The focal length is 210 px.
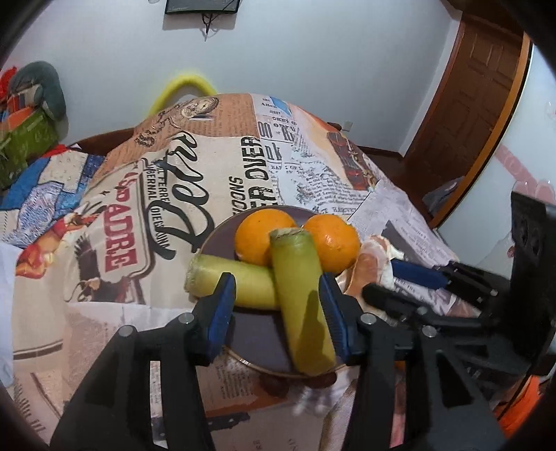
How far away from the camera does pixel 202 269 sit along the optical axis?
153mm

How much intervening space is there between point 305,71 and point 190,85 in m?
0.750

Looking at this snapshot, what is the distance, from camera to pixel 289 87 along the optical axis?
1233 mm

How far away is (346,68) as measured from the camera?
119.0 cm

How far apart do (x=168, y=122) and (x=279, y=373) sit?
0.524 m

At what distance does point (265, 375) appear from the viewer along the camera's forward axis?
146 mm

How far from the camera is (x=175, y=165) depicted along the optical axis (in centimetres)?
29.8

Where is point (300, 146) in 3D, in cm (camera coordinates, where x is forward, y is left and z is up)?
(45.5, -4.8, 17.2)

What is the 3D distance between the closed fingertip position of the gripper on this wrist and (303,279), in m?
0.021

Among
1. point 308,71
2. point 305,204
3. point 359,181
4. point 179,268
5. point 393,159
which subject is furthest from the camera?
point 393,159

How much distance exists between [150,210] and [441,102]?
2.342m

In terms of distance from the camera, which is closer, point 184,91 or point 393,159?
point 184,91

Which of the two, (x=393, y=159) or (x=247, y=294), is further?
(x=393, y=159)

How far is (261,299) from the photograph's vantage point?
163mm

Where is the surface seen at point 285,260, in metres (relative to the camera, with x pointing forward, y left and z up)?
(0.147, -0.005, -0.026)

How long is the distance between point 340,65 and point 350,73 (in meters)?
0.112

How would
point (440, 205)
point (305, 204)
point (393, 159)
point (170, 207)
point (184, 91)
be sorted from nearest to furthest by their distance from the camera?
point (170, 207), point (305, 204), point (184, 91), point (440, 205), point (393, 159)

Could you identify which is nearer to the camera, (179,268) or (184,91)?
(179,268)

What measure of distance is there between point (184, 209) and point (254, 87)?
1250 millimetres

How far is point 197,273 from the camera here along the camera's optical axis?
15.1 centimetres

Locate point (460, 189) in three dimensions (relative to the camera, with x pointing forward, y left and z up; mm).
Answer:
(936, -1104, 211)

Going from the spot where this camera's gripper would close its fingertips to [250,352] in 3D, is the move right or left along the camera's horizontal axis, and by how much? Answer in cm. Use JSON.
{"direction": "left", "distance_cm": 2.3}

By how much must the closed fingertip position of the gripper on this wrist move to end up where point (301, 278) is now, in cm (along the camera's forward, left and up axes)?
(1.2, -1.6, -0.3)

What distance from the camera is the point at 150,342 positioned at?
0.202 ft

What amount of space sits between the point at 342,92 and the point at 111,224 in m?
1.677

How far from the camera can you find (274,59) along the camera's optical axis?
1.041 metres

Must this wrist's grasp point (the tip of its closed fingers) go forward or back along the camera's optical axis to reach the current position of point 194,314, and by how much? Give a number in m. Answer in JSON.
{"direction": "back", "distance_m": 0.049}
